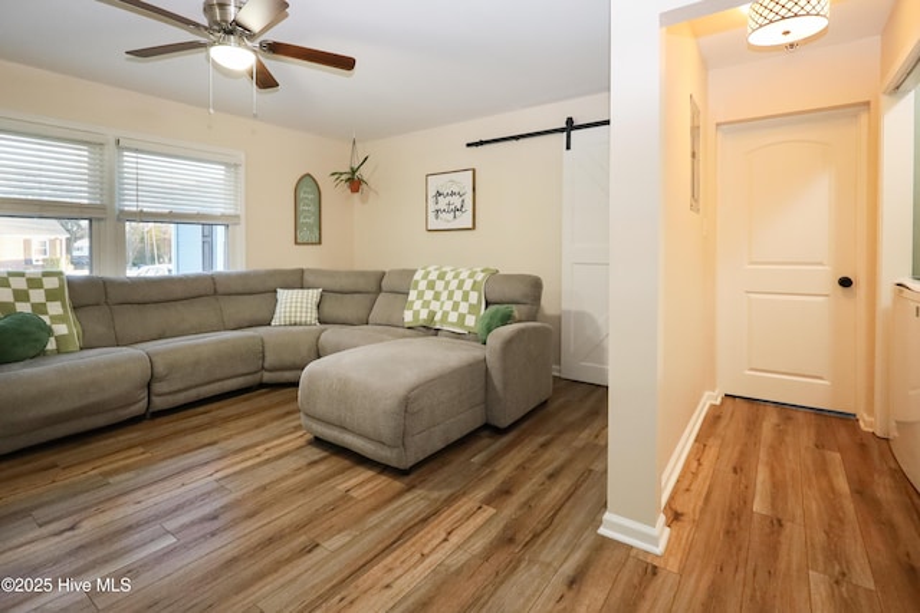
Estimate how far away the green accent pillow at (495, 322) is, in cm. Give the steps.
Endpoints: (476, 334), (513, 306)
Physical size ≈ 30.7 cm
Apparent size = sqrt((513 - 476)^2 + (334 - 306)^2) = 46 px
Focal length ≈ 450 px
Depth = focal length * physical size / apparent size = 450 * 30.7 / 46 = 300.3 cm
